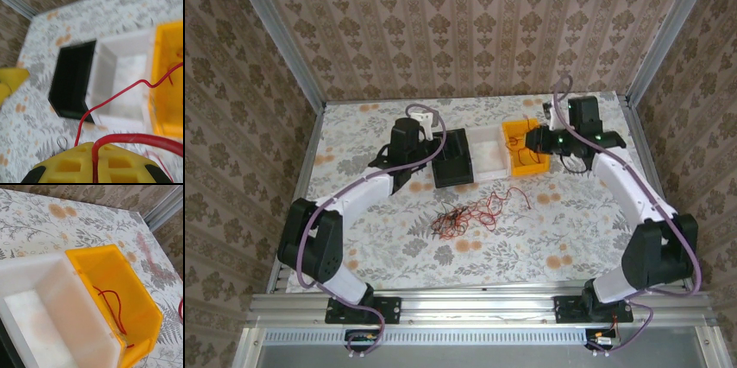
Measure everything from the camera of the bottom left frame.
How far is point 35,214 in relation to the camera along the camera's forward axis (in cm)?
44.6

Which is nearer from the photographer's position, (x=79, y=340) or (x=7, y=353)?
(x=7, y=353)

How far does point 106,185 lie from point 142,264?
0.670 ft

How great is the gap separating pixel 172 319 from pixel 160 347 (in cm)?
10.1

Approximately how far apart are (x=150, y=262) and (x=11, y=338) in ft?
1.59

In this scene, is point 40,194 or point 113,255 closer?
point 113,255

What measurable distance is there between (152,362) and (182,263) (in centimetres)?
41.8

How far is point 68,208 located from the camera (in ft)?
1.73

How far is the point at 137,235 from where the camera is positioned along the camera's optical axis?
666mm

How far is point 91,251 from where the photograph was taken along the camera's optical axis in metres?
0.35

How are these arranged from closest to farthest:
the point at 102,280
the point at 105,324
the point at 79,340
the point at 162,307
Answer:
the point at 105,324 < the point at 79,340 < the point at 102,280 < the point at 162,307

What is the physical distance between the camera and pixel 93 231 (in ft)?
1.77

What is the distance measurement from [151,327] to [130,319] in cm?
3.5

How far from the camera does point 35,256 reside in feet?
0.91

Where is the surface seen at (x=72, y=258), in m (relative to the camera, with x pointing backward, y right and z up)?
(-0.313, -0.024, 0.023)

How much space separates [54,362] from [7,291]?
109mm

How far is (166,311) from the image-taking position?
544 mm

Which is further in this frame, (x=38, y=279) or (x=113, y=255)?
(x=113, y=255)

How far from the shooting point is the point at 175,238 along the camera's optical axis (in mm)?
770

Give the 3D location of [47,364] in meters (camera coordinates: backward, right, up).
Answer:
(-0.293, -0.055, -0.111)

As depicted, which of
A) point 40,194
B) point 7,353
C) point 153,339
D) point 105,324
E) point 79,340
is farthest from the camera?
point 40,194

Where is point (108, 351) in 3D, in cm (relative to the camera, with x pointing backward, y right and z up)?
(-28.0, 2.0, -8.8)

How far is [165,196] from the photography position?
742 millimetres
